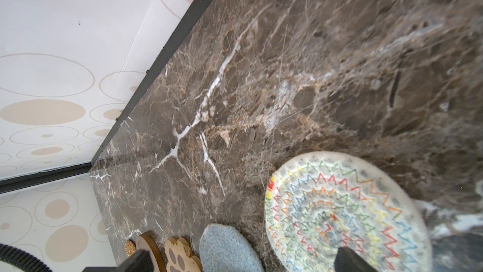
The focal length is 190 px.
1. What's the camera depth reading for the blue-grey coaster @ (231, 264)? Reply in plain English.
0.21m or so.
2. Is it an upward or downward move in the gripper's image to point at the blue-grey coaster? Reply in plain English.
Looks like down.
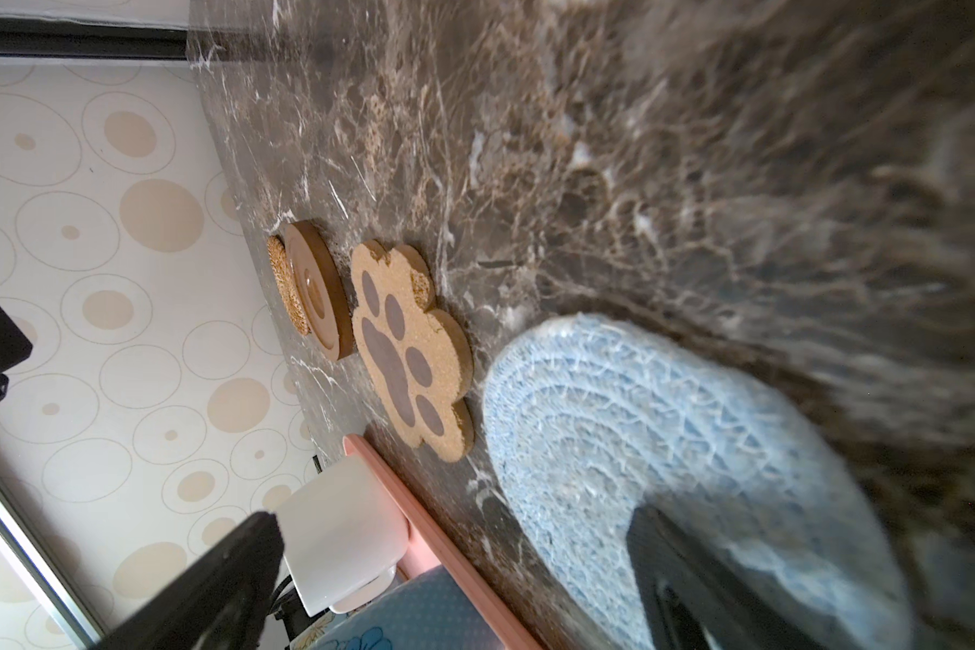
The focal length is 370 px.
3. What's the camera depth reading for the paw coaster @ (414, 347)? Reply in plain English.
0.18m or so.
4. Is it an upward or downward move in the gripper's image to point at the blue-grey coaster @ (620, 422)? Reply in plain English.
Looks like up.
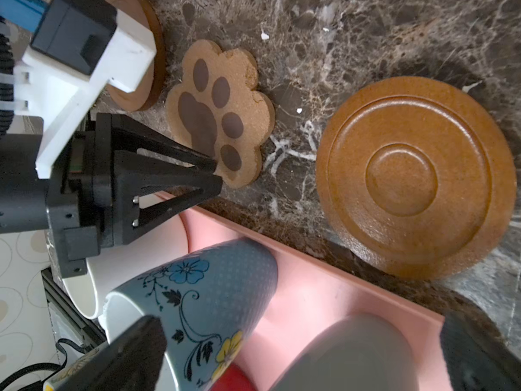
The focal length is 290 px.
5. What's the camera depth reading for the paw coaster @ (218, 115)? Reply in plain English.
0.24m or so.
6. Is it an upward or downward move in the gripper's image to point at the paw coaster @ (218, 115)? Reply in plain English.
Looks like up.
